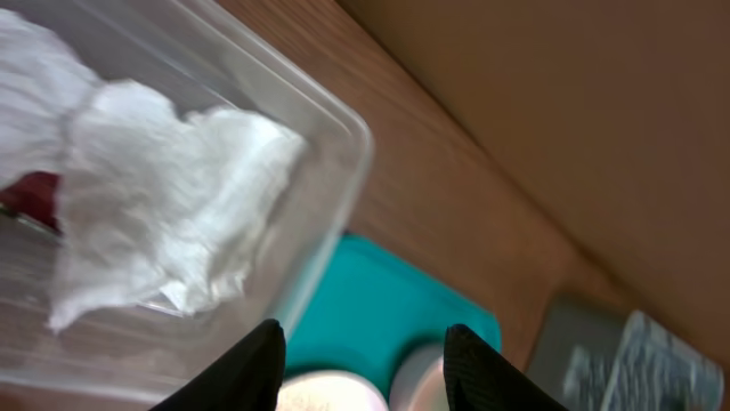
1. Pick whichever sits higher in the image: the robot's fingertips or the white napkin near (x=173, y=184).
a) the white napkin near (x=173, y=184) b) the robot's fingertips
a)
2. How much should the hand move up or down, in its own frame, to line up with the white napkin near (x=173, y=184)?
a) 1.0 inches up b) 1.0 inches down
b)
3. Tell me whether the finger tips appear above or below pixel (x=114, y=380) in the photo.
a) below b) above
b)
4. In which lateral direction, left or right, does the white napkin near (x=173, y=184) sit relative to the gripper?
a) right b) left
b)
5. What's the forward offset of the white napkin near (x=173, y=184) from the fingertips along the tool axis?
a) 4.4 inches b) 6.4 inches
b)
